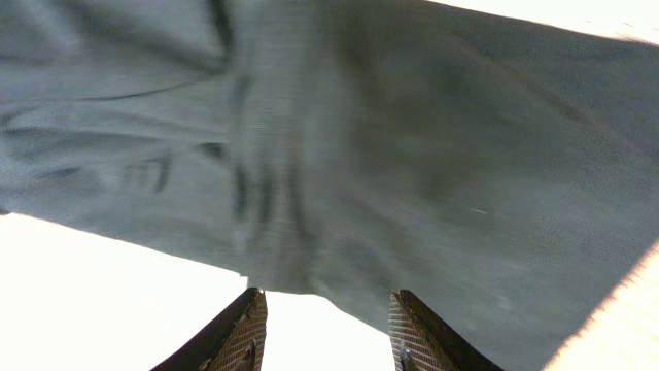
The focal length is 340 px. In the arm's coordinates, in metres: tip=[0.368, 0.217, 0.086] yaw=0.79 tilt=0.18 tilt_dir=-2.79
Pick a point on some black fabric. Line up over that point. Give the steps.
Black fabric: pixel (353, 149)
Where the gripper would land: (354, 191)
Offset right in the picture ≈ -0.001 m
Offset up in the picture ≈ 0.023 m
Picture right, in the arm's axes = (cos(yaw), sin(yaw)) = (cos(0.79), sin(0.79)) = (0.704, 0.710)
Picture up, in the arm's axes = (-sin(yaw), cos(yaw)) = (-0.710, 0.704)
Move = offset right × picture right + offset up × picture up = -0.001 × (0.704, 0.710) + 0.023 × (-0.710, 0.704) = (-0.017, 0.015) m
Goal = tip + move = (0.368, 0.217) + (-0.017, 0.015) = (0.351, 0.232) m
Length of the move = √((-0.017)² + 0.015²) = 0.023 m
Lined up before the move (within 0.02 m)? 0.023 ≥ 0.02, so no
